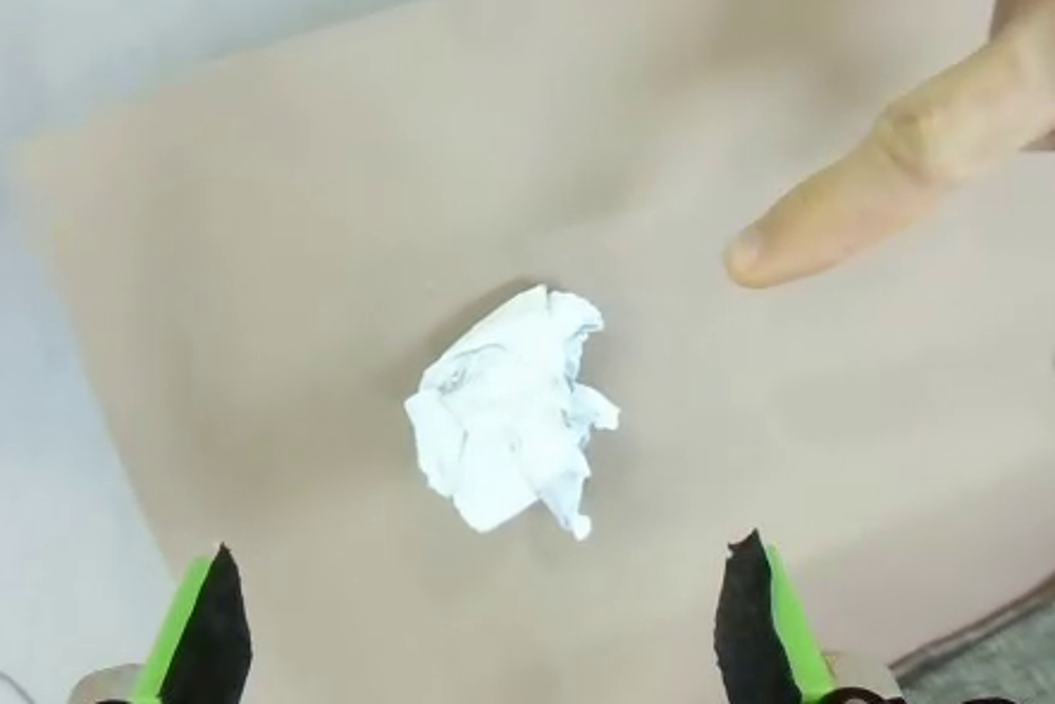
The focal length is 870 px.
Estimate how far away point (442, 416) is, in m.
0.22
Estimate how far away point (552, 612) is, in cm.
26.8
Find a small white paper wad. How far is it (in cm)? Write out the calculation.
Location: (516, 411)
Edge pixels: (480, 531), (545, 284)
Apparent size = √((545 - 480)² + (531 - 284)²) = 255 px
Physical size ≈ 6.7 cm
Distance from the camera = focal length · physical size / apparent size = 870 · 6.7 / 255 = 22.9 cm
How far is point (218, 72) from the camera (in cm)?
22.3
